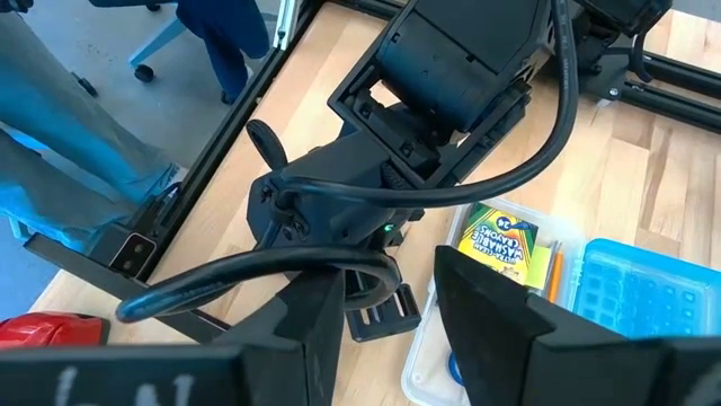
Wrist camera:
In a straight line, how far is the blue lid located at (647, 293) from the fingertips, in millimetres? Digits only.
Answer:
398
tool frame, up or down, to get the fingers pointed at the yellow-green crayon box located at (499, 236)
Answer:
down
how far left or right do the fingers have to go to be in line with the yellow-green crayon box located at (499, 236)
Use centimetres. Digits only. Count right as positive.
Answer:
+13.3
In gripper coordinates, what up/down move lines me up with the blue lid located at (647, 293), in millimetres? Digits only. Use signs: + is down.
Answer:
+164
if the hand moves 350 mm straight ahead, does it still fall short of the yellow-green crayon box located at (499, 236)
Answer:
no
